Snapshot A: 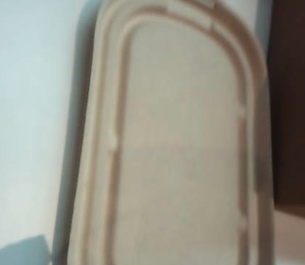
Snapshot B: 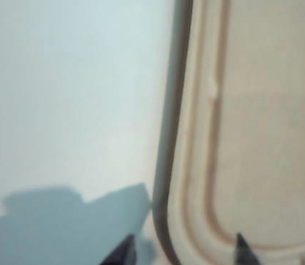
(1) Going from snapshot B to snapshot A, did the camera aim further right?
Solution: yes
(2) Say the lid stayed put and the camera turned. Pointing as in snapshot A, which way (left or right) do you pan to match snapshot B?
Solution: left
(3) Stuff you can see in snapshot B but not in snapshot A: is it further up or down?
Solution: down
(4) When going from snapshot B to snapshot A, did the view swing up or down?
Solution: up
